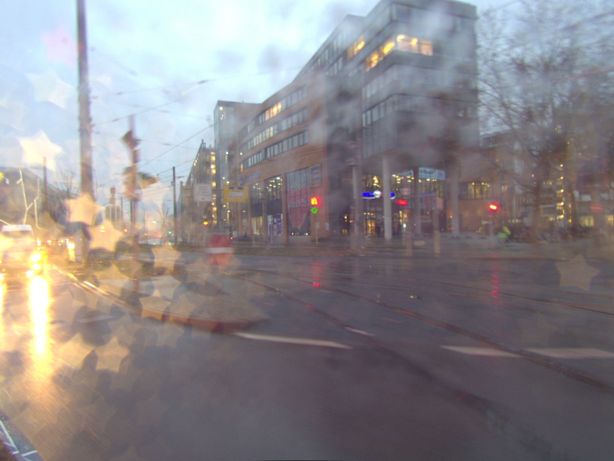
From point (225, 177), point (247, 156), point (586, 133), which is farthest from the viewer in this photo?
point (247, 156)

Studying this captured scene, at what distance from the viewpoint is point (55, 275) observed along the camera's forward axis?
49.6 ft

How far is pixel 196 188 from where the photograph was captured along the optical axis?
4577 centimetres

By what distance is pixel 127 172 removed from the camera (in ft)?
33.2

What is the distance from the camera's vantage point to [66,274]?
14.1 m

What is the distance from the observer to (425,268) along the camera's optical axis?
1548cm

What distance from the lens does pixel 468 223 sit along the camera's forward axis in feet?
241

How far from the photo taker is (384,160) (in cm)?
4413

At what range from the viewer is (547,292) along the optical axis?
29.4ft

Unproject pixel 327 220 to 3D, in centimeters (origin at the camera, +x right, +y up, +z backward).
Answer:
(278, 127, -5196)

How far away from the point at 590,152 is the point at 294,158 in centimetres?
3681

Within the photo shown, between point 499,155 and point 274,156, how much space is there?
39514mm

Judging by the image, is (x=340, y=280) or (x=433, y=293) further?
(x=340, y=280)

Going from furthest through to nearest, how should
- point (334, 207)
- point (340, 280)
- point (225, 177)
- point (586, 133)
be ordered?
point (334, 207) > point (586, 133) > point (340, 280) > point (225, 177)

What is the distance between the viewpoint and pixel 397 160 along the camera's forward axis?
47.6 meters

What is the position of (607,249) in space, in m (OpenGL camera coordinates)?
(21.83, -1.33, -28.17)

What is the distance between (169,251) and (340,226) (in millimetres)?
24272

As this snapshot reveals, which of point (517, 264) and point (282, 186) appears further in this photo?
point (282, 186)

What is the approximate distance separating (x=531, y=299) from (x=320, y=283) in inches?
222

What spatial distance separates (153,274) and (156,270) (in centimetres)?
237

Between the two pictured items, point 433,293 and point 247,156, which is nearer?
point 433,293

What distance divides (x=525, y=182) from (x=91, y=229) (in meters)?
30.6

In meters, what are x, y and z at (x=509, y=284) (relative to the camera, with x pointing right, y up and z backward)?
(5.50, -1.42, -10.50)
